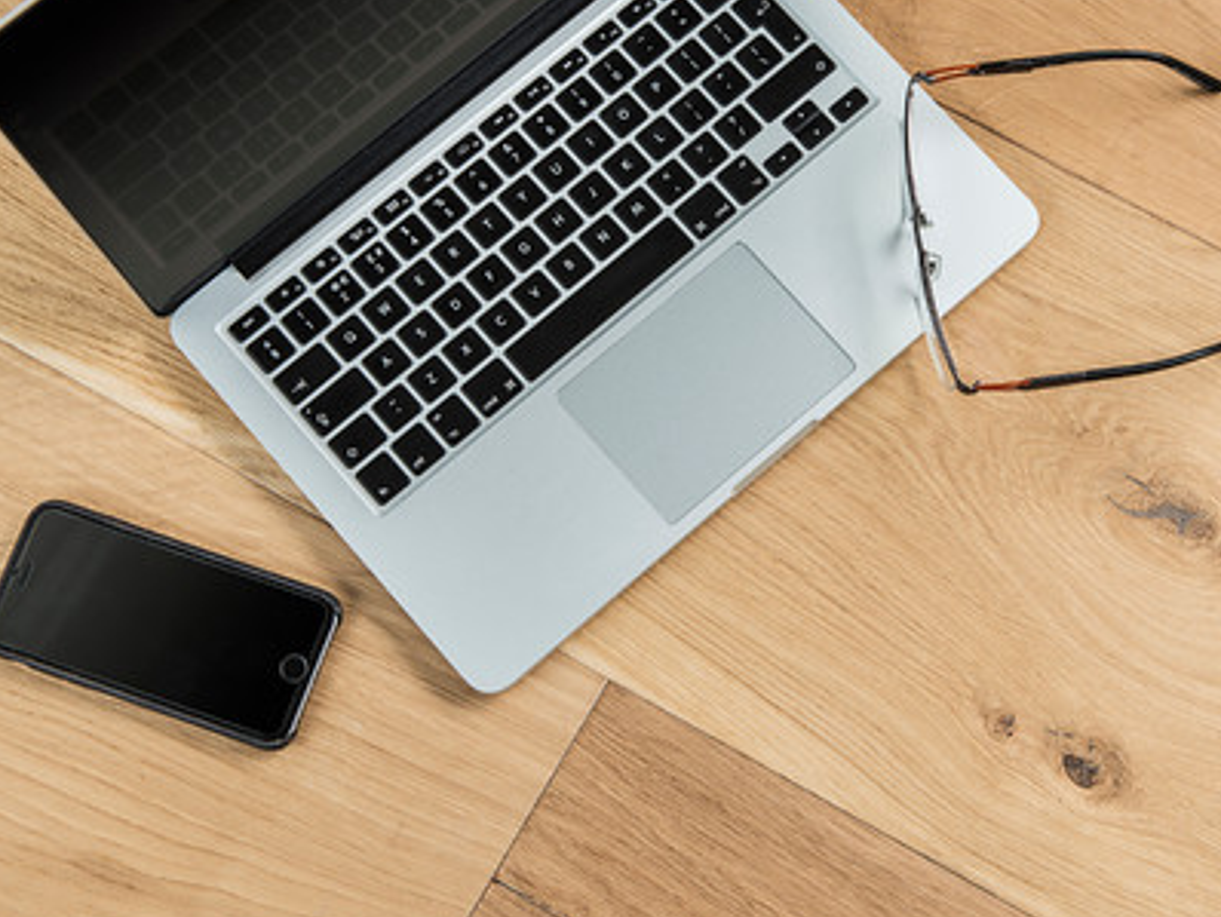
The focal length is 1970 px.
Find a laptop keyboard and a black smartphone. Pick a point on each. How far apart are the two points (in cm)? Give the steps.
Laptop keyboard: at (544, 222), depth ≈ 84.1 cm
Black smartphone: at (161, 624), depth ≈ 85.2 cm
Offset in the image plane ≈ 24.1 cm
Depth offset = 85.2 − 84.1 = 1.1 cm
Distance = √(offset in the image plane² + depth offset²) = √(24.1² + 1.1²) = 24.1 cm
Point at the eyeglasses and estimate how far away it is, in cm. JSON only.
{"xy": [934, 259], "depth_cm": 84.5}
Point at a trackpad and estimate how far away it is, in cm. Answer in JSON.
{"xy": [707, 381], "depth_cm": 84.6}
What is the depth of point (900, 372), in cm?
86.4
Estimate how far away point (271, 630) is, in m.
0.849
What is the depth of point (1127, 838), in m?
0.846
